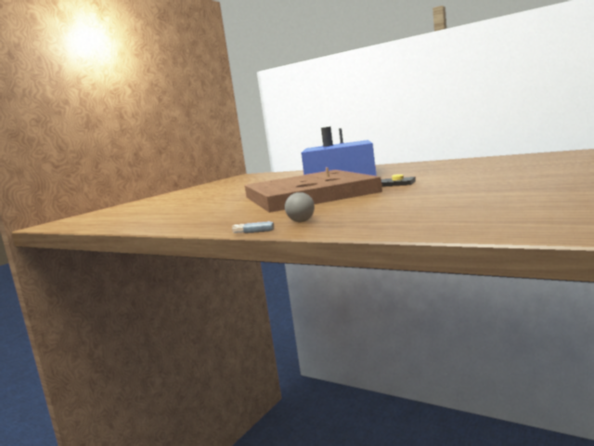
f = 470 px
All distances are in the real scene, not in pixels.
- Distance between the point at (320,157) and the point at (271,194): 27.5 centimeters
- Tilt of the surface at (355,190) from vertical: 0°
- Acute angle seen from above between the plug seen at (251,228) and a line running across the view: 12°
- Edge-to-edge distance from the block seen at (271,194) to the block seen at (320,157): 0.8 centimeters
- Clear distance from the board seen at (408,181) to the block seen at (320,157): 11.4 centimeters
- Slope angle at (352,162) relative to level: 90°
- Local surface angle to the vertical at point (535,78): 0°
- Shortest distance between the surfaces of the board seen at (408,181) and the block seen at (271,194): 1.6 centimeters
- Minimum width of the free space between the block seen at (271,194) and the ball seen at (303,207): 9.3 centimeters
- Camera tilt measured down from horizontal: 12°
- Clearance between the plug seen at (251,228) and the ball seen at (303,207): 2.5 centimeters
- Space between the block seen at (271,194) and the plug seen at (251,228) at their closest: 12.1 centimeters
